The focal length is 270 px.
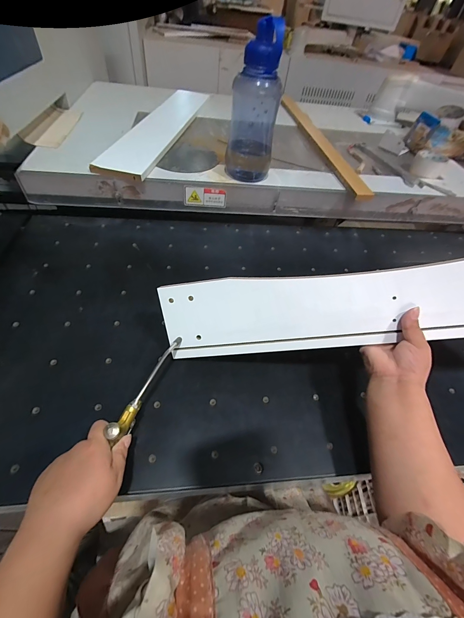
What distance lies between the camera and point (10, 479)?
0.340m

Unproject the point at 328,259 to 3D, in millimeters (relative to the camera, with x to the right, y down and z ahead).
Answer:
(234, -121, 668)

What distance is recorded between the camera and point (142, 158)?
2.133 ft

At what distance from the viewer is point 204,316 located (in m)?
0.427

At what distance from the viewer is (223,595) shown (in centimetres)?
18.4

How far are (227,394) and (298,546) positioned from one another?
0.234m

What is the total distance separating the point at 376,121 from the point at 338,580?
1.323 metres

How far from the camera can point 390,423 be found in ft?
1.106

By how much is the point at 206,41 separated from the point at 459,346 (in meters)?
2.506

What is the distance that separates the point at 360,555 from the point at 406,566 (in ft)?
0.105

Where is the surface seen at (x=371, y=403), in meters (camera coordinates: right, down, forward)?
(0.184, 0.124, 0.362)

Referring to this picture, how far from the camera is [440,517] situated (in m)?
0.275

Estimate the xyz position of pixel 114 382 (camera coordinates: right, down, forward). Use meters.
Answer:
(-0.185, 0.116, 0.433)

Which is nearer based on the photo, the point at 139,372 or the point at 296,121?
the point at 139,372

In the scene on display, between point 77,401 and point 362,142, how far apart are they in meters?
1.039

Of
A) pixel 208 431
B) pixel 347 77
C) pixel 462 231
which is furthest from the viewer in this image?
pixel 347 77

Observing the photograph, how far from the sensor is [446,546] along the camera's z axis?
0.643 feet

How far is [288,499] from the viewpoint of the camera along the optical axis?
1.323 feet

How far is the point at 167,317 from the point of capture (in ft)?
1.421

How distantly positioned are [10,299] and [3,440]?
0.868 ft

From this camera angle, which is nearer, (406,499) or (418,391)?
(406,499)

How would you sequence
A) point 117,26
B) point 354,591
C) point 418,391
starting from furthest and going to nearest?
point 117,26 → point 418,391 → point 354,591
